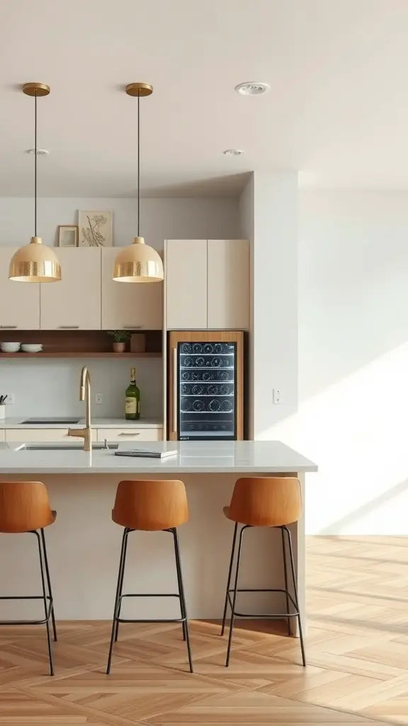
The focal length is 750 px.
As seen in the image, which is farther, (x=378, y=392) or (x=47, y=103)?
(x=378, y=392)

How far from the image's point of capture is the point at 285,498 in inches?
140

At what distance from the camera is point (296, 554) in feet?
12.9

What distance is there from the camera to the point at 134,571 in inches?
161

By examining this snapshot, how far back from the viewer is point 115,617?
3.55 m

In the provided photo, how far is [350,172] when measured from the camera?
571 centimetres

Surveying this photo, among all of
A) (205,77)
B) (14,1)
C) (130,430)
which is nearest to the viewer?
(14,1)

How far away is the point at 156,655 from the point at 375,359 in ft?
11.6

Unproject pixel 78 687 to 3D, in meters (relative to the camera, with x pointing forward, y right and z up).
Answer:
(3.27, -0.55, -1.42)

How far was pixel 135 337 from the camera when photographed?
6.36 metres

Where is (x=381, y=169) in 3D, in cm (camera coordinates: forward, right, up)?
(562, 133, 146)

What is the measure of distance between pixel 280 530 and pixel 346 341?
2.59m

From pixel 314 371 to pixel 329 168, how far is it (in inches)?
66.8

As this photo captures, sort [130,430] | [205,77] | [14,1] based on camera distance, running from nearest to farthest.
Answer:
[14,1] → [205,77] → [130,430]

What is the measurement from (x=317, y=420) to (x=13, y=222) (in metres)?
3.11

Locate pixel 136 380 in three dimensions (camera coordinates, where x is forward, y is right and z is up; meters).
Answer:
(6.53, -0.59, -0.15)

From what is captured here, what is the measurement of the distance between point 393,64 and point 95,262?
304 centimetres

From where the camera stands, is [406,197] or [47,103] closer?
[47,103]

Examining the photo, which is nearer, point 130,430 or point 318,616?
point 318,616

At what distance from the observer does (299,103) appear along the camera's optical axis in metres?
4.27

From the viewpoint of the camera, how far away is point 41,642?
3846mm

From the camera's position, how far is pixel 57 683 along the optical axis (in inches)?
130

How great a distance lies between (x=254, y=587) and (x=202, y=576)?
30 cm
